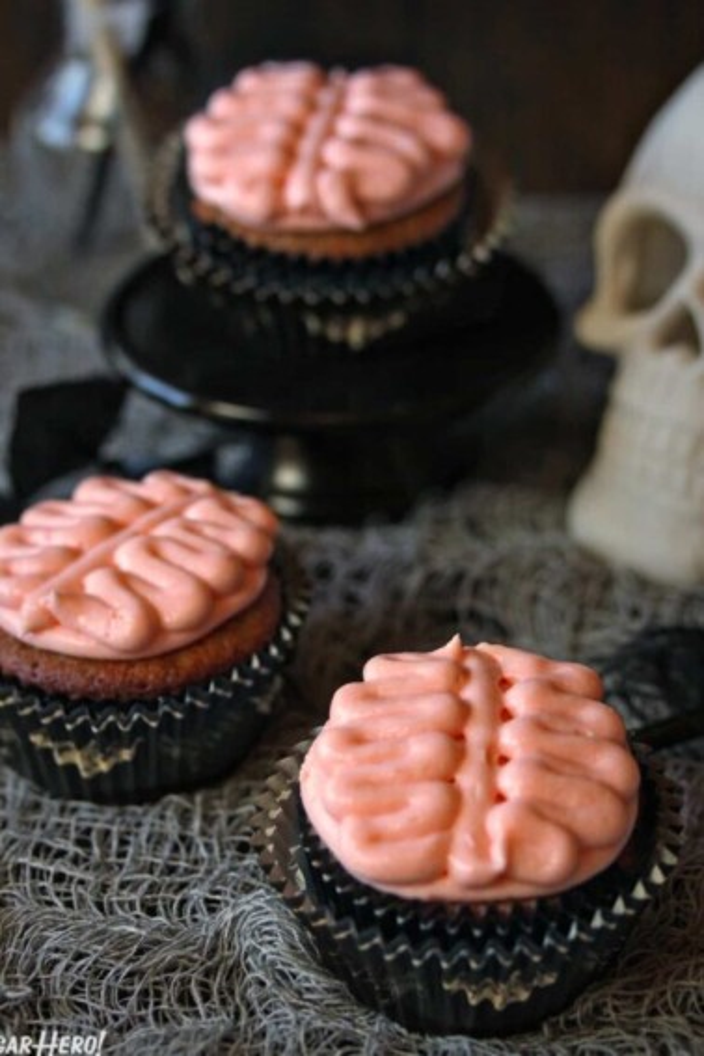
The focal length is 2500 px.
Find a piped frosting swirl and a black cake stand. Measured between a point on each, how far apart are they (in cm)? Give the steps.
Piped frosting swirl: at (472, 777), depth: about 43.6 cm
Black cake stand: at (330, 390), depth: about 56.6 cm
Gap across the image: about 7.9 cm
Depth gap = 56.6 - 43.6 = 13.0 cm
Distance = sqrt(gap across the image^2 + depth gap^2) = sqrt(7.9^2 + 13.0^2) = 15.2 cm
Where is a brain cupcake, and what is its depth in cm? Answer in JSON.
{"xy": [472, 837], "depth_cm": 42.8}
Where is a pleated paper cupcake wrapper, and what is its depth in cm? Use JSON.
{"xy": [462, 939], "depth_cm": 43.3}
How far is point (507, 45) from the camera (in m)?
0.777
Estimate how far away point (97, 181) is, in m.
0.699
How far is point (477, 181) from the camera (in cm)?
60.7
